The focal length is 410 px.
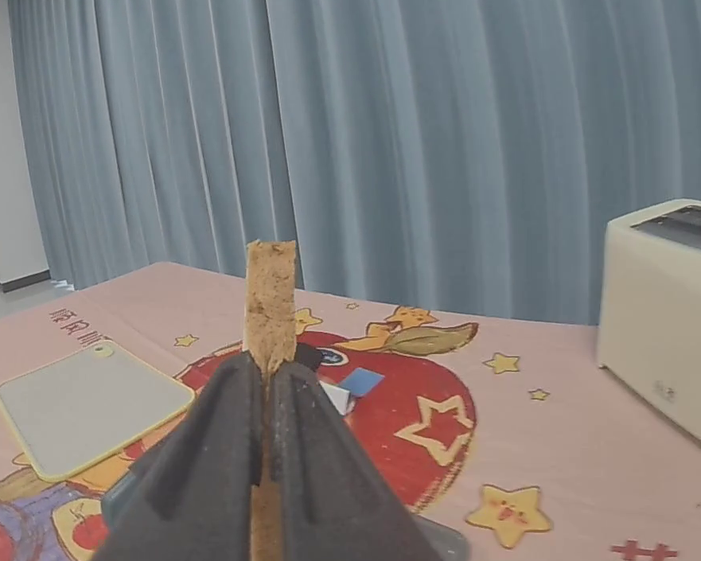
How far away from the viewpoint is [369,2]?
93.2 cm

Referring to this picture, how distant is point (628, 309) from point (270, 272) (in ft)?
1.301

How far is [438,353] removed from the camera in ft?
1.725

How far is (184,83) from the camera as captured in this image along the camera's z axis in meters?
1.376

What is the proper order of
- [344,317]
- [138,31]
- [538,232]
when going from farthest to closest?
[138,31] → [538,232] → [344,317]

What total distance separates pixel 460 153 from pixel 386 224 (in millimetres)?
313

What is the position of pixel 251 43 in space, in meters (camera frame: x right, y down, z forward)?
(-0.291, -0.720, 1.097)

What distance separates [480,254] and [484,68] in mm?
456

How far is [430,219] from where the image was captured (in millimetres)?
1080

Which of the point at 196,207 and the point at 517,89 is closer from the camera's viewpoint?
the point at 517,89

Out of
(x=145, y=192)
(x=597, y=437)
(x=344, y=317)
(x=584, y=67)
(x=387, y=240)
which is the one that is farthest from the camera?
(x=145, y=192)

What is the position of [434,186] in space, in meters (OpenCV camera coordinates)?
(0.216, -0.230, 1.039)

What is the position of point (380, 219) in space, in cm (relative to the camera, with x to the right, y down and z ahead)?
(8.8, -17.1, 118.4)

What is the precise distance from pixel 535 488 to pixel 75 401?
49.4 cm

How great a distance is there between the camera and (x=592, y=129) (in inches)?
31.31

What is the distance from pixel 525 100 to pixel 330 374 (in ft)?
2.365

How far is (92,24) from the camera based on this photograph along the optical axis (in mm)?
1562

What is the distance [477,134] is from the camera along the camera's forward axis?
0.926 metres

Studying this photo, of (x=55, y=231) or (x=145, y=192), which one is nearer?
(x=145, y=192)

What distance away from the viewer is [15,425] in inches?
15.76

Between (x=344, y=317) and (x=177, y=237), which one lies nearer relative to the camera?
(x=344, y=317)

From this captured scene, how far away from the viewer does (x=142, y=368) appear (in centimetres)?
53.3

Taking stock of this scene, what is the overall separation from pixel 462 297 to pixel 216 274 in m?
0.647
